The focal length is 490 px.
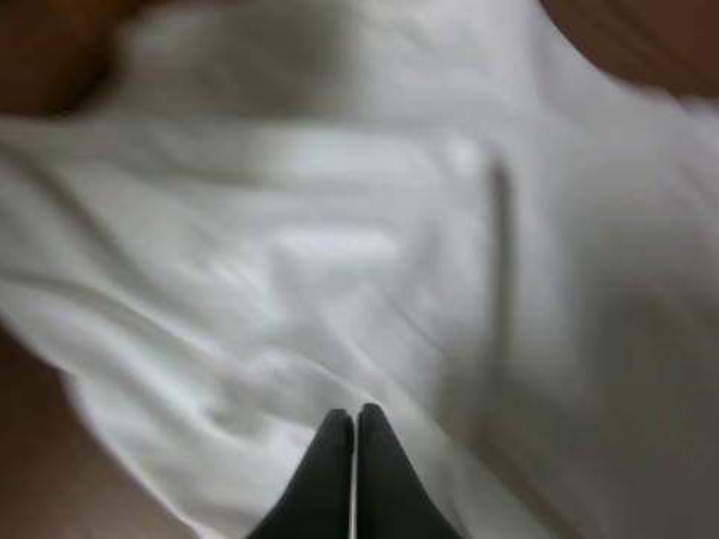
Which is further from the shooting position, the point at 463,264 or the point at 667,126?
the point at 667,126

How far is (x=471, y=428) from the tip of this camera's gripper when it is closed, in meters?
0.10

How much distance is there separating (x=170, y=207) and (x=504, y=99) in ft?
0.56

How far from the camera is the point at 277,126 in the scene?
0.24m

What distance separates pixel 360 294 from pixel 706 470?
0.480 feet

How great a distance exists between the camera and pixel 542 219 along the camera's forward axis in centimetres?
21.9

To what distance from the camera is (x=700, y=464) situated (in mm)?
182

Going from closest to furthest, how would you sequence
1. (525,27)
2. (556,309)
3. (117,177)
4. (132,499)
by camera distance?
(132,499) → (556,309) → (117,177) → (525,27)

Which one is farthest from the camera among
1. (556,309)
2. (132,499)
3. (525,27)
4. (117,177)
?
(525,27)

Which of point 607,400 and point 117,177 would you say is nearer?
point 607,400

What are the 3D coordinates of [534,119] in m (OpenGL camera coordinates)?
(0.086, 0.074, -0.240)

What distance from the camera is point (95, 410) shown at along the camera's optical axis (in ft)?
0.62

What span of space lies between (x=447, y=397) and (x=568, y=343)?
0.06 metres

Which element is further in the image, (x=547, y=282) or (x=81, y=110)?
(x=81, y=110)

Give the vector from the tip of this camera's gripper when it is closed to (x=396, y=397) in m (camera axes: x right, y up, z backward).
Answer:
(0.016, -0.016, -0.096)

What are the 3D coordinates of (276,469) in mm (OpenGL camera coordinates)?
(-31, -75, -181)

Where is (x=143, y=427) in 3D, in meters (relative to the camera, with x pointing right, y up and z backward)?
(-0.084, -0.061, -0.186)

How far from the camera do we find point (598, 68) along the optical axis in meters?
0.25

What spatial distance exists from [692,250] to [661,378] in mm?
61

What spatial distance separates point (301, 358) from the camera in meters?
0.20

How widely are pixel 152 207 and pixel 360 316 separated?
0.11 m

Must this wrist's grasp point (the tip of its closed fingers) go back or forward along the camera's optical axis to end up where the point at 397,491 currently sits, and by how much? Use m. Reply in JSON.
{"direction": "back", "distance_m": 0.032}

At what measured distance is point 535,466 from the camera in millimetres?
181

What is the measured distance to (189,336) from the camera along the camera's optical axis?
19.9 centimetres

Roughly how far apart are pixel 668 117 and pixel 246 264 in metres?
0.22

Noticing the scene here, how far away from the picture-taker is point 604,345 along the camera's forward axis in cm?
19.9

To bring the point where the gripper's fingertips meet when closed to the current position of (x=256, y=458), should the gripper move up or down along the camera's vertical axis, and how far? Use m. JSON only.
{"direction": "down", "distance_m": 0.037}
